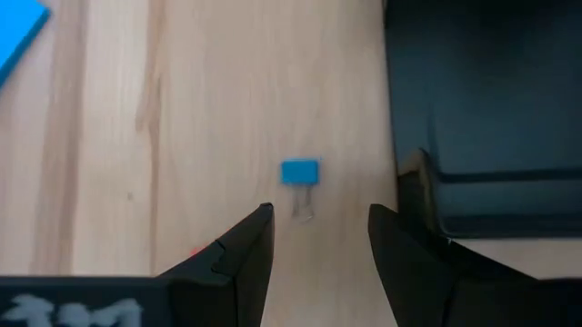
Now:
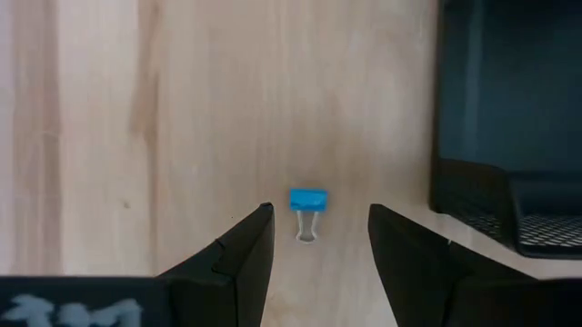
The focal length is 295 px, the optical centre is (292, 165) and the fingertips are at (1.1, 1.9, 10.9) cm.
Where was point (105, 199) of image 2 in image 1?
[112, 192]
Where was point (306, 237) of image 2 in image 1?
[304, 216]
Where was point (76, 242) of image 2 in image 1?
[86, 236]
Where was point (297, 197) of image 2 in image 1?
[289, 170]
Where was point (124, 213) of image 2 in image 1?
[128, 205]
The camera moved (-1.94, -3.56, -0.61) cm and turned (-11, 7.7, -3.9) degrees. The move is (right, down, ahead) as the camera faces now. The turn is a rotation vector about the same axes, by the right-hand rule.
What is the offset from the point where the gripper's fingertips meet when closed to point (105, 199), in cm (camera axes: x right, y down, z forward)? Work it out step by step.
In image 1: (112, 192)
Lens distortion: small
Without the rotation = (112, 192) rotated by (11, -7.7, 3.9) degrees = (52, 120)
Shift in y = 120 - 199 = -79 px
Pixels from centre = 120 - 165 = -45 px
Depth = (focal length * move down - pixels from centre * move ahead) / shift = (295 * (-3.56) - (-45) * (-0.61)) / (-79) = (-1050.2 - 27.45) / (-79) = -1077.65 / (-79) = 13.6 cm
Right of the camera = (x - centre x) * depth / focal length = (105 - 292) * 13.6 / 295 = -8.6 cm
Down from the camera = (y - centre y) * depth / focal length = (199 - 165) * 13.6 / 295 = 1.6 cm
From the fingertips = (right, down, depth) - fingertips = (-8.6, 1.6, 13.6) - (1.1, 1.9, 10.9) = (-9.7, -0.3, 2.7) cm
Between the fingers? no
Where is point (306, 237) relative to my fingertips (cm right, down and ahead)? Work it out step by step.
In image 1: (304, 216)
Lens distortion: small
Without the rotation = (304, 216) rotated by (11, -7.7, 3.9) degrees = (263, 158)
Shift in y = 158 - 237 = -79 px
Pixels from centre = 158 - 165 = -7 px
Depth = (focal length * move down - pixels from centre * move ahead) / shift = (295 * (-3.56) - (-7) * (-0.61)) / (-79) = (-1050.2 - 4.27) / (-79) = -1054.47 / (-79) = 13.3 cm
Right of the camera = (x - centre x) * depth / focal length = (306 - 292) * 13.3 / 295 = 0.6 cm
Down from the camera = (y - centre y) * depth / focal length = (237 - 165) * 13.3 / 295 = 3.2 cm
From the fingertips = (right, down, depth) - fingertips = (0.6, 3.2, 13.3) - (1.1, 1.9, 10.9) = (-0.5, 1.3, 2.4) cm
Between the fingers? no
